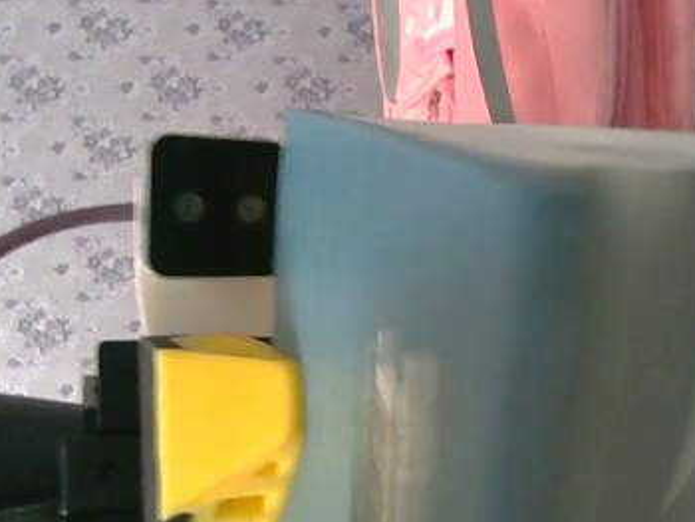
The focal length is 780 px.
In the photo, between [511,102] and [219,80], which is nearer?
[511,102]

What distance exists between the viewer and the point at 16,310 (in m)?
0.753

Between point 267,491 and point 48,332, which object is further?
point 48,332

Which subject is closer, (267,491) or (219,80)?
(267,491)

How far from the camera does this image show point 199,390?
0.156 m

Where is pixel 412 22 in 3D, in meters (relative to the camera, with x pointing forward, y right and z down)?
(0.425, 0.036, -0.131)

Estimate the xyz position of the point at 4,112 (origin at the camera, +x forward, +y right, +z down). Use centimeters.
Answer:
(75.6, -32.1, -14.0)

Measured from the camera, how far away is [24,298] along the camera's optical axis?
75.4cm

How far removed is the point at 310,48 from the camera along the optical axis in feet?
2.589

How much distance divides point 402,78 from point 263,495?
12.67 inches

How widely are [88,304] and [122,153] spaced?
14.8 centimetres

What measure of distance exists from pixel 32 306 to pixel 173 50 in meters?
0.280

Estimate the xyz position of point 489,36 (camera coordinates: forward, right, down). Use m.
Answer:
(0.289, 0.054, -0.084)

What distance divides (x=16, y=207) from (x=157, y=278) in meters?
0.609

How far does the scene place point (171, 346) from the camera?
168 millimetres

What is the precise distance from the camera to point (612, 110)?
242 mm

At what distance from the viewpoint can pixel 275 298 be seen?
0.191 m

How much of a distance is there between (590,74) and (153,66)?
600 millimetres

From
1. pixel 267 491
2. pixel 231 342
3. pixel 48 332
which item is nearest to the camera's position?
pixel 267 491

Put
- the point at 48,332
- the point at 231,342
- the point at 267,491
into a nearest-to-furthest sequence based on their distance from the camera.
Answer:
the point at 267,491 < the point at 231,342 < the point at 48,332

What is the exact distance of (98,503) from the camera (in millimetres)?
191

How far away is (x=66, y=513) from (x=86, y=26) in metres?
0.667

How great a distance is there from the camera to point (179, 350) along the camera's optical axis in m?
0.162
